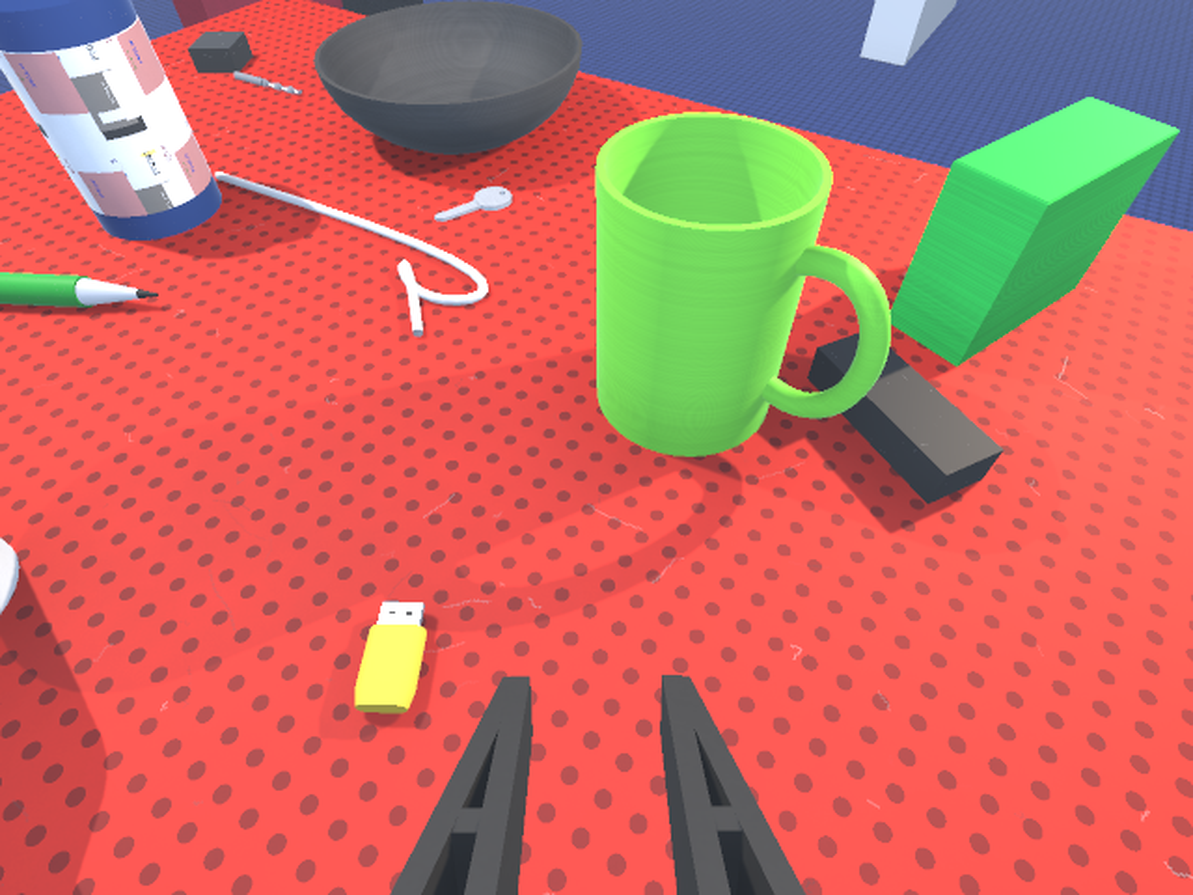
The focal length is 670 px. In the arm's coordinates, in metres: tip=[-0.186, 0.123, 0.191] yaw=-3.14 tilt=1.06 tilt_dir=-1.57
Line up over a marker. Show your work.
Marker: at (62, 289)
Going straight down, the gripper lands at: (598, 863)
Error right in the image ≈ -0.263 m
Error up in the image ≈ 0.242 m
Image right, in the arm's axes = (cos(yaw), sin(yaw)) = (cos(-3.14), sin(-3.14)) = (-1.000, -0.002)
Image up, in the arm's axes = (-sin(yaw), cos(yaw)) = (0.002, -1.000)
Move = error right × image right + error up × image up = -0.263 × (-1.000, -0.002) + 0.242 × (0.002, -1.000) = (0.263, -0.241) m
New position = tip + move = (-0.186, 0.123) + (0.263, -0.241) = (0.077, -0.118) m
Length of the move = √(0.263² + (-0.241)²) = 0.357 m
Lined up before moving (within 0.02 m)? 0.357 ≥ 0.02, so no
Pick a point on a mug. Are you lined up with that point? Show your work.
Mug: at (713, 284)
Going straight down, the gripper lands at: (598, 863)
Error right in the image ≈ 0.038 m
Error up in the image ≈ 0.145 m
Image right, in the arm's axes = (cos(yaw), sin(yaw)) = (cos(-3.14), sin(-3.14)) = (-1.000, -0.002)
Image up, in the arm's axes = (-sin(yaw), cos(yaw)) = (0.002, -1.000)
Move = error right × image right + error up × image up = 0.038 × (-1.000, -0.002) + 0.145 × (0.002, -1.000) = (-0.038, -0.145) m
New position = tip + move = (-0.186, 0.123) + (-0.038, -0.145) = (-0.224, -0.022) m
Length of the move = √((-0.038)² + (-0.145)²) = 0.150 m
Lined up (within 0.02 m)? 0.150 ≥ 0.02, so no
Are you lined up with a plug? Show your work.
Plug: at (392, 659)
Going straight down, the gripper lands at: (598, 863)
Error right in the image ≈ -0.065 m
Error up in the image ≈ 0.056 m
Image right, in the arm's axes = (cos(yaw), sin(yaw)) = (cos(-3.14), sin(-3.14)) = (-1.000, -0.002)
Image up, in the arm's axes = (-sin(yaw), cos(yaw)) = (0.002, -1.000)
Move = error right × image right + error up × image up = -0.065 × (-1.000, -0.002) + 0.056 × (0.002, -1.000) = (0.065, -0.056) m
New position = tip + move = (-0.186, 0.123) + (0.065, -0.056) = (-0.121, 0.067) m
Length of the move = √(0.065² + (-0.056)²) = 0.086 m
Lined up (within 0.02 m)? 0.086 ≥ 0.02, so no
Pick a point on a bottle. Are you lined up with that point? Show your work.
Bottle: at (109, 114)
Going straight down, the gripper lands at: (598, 863)
Error right in the image ≈ -0.241 m
Error up in the image ≈ 0.311 m
Image right, in the arm's axes = (cos(yaw), sin(yaw)) = (cos(-3.14), sin(-3.14)) = (-1.000, -0.002)
Image up, in the arm's axes = (-sin(yaw), cos(yaw)) = (0.002, -1.000)
Move = error right × image right + error up × image up = -0.241 × (-1.000, -0.002) + 0.311 × (0.002, -1.000) = (0.242, -0.311) m
New position = tip + move = (-0.186, 0.123) + (0.242, -0.311) = (0.056, -0.188) m
Length of the move = √(0.242² + (-0.311)²) = 0.394 m
Lined up (within 0.02 m)? 0.394 ≥ 0.02, so no
